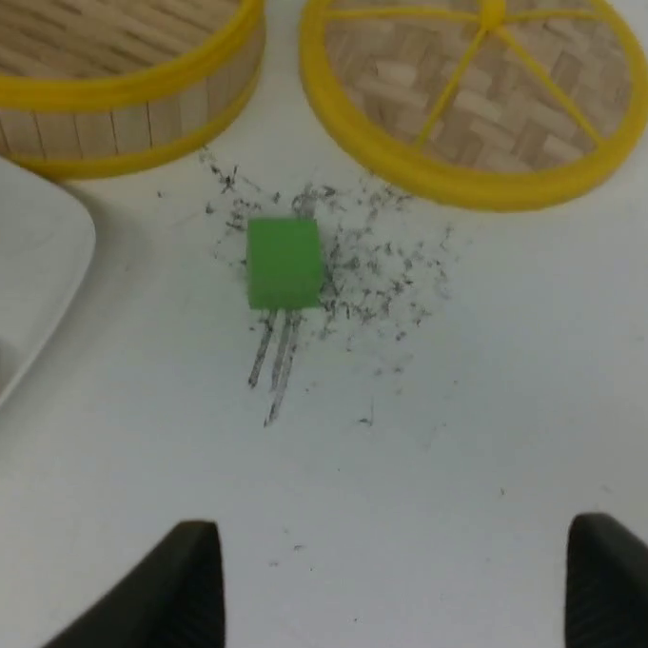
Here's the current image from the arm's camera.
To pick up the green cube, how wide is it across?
3.7 centimeters
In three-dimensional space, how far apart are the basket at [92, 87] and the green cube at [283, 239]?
11.4 centimeters
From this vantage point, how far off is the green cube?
42.3 centimeters
